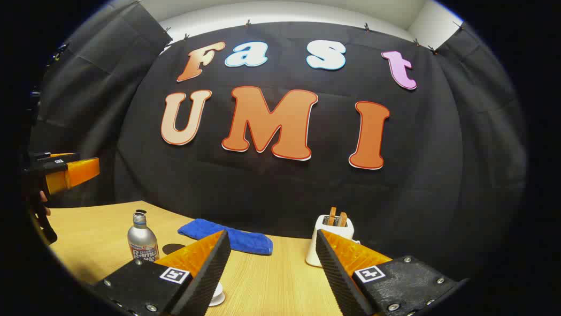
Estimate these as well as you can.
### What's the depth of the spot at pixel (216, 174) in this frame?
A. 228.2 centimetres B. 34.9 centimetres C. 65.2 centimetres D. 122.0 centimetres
C

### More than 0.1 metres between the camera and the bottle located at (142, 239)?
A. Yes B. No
A

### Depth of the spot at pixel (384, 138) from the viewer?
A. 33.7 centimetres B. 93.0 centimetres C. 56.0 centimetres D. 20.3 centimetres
C

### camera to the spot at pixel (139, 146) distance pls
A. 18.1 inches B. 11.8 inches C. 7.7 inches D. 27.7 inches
D

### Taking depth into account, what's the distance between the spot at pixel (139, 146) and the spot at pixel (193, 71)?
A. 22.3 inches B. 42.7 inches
A

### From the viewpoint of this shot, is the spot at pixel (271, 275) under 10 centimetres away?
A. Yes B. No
B

